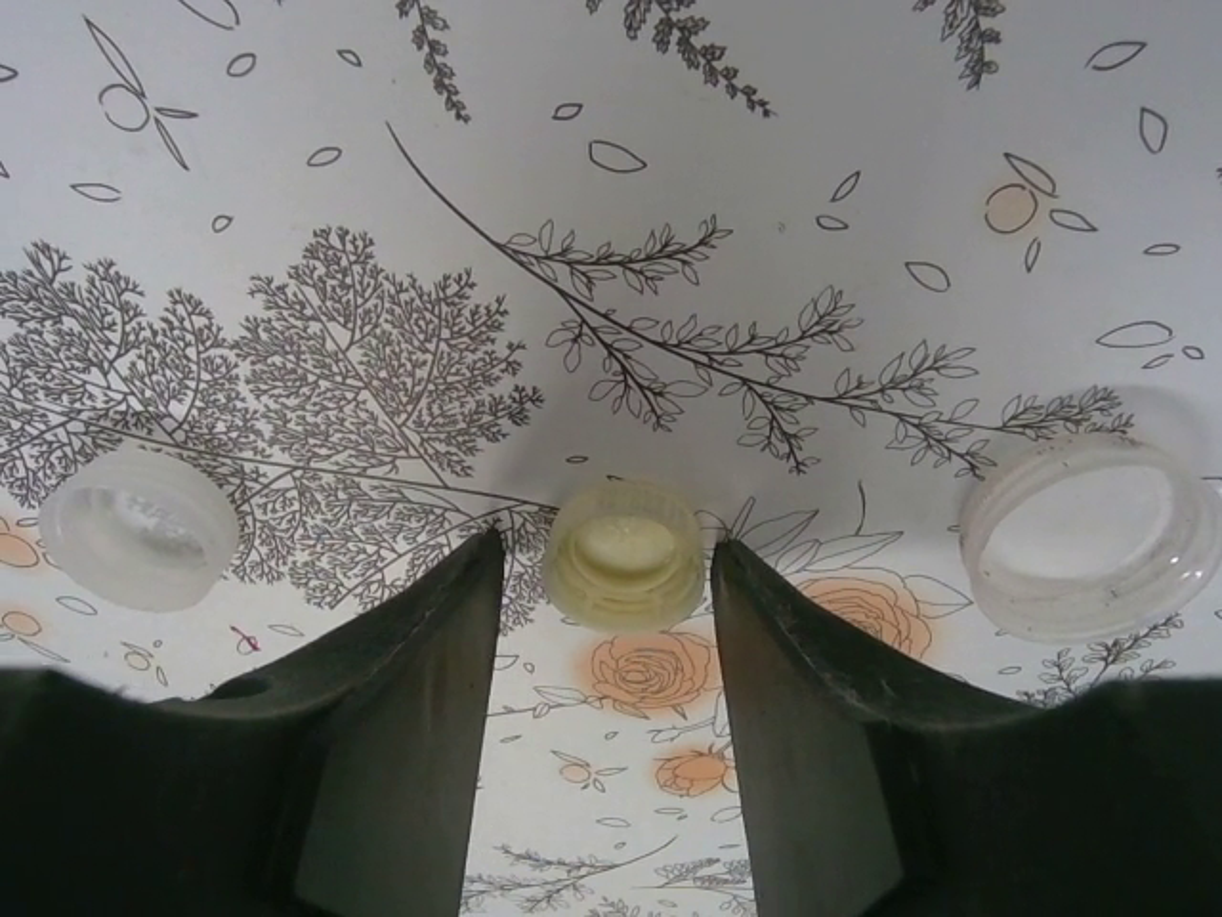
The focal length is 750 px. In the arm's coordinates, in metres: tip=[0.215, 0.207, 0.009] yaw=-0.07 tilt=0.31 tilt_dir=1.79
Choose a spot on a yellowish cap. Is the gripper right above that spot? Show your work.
Yellowish cap: at (623, 549)
Going straight down, the gripper lands at: (605, 552)
Error right in the image ≈ 0.004 m
Error up in the image ≈ 0.004 m
Image right, in the arm's axes = (cos(yaw), sin(yaw)) = (cos(-0.07), sin(-0.07)) = (0.998, -0.070)
Image up, in the arm's axes = (-sin(yaw), cos(yaw)) = (0.070, 0.998)
Move = error right · image right + error up · image up = 0.004 · (0.998, -0.070) + 0.004 · (0.070, 0.998) = (0.004, 0.004) m
Target = tip + move = (0.215, 0.207) + (0.004, 0.004) = (0.219, 0.211) m
Distance to move = √(0.004² + 0.004²) = 0.006 m
Lined up (within 0.02 m)? 0.006 < 0.02, so yes
